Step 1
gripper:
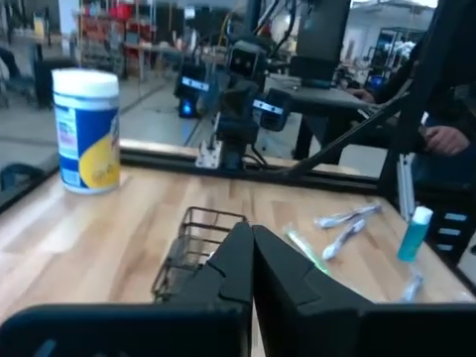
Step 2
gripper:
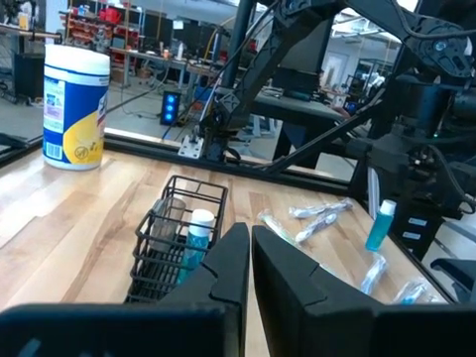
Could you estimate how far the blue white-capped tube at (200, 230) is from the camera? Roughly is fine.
Estimated at 35cm.

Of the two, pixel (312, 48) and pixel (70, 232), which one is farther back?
Pixel (312, 48) is the farther one.

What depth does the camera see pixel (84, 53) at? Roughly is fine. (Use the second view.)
Roughly 56cm from the viewpoint.

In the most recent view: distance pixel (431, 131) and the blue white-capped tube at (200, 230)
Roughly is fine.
That's roughly 37cm.

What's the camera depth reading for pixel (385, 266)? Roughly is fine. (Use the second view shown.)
Around 58cm.

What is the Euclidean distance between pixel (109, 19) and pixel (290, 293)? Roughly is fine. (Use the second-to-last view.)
Somewhere around 447cm.

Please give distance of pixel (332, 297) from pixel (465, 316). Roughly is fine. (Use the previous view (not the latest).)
3cm

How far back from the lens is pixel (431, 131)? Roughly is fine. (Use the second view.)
Depth: 48cm.

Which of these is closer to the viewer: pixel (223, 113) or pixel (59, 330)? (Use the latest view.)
That would be pixel (59, 330).

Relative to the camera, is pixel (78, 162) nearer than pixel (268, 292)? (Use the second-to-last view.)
No

